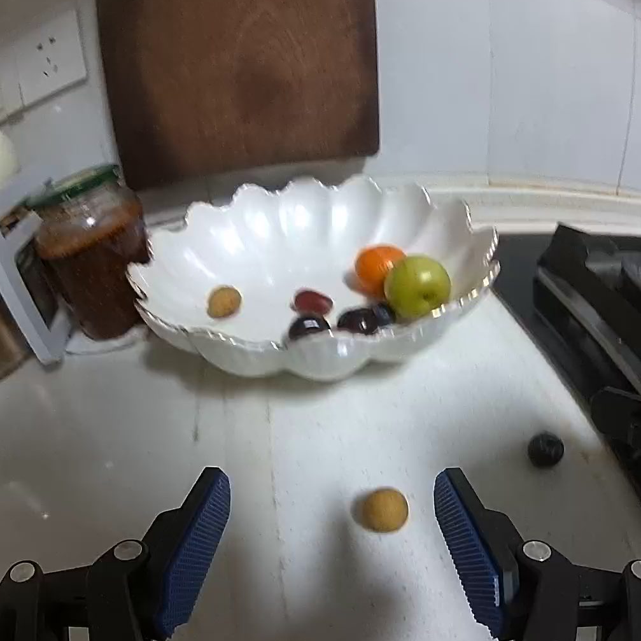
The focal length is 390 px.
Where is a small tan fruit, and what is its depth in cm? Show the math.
Position in the image: (384, 511)
Edges: (361, 510), (408, 510)
Apparent size = 408 - 361 = 47 px
Actual size ≈ 2.3 cm
Depth = focal length × actual size / apparent size = 390 × 2.3 / 47 = 19.1 cm
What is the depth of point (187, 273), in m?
0.322
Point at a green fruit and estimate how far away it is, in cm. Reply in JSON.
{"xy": [419, 284], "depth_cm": 25.8}
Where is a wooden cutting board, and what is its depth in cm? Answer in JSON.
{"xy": [239, 51], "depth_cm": 26.6}
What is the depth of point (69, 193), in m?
0.225
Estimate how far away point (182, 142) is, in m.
0.318
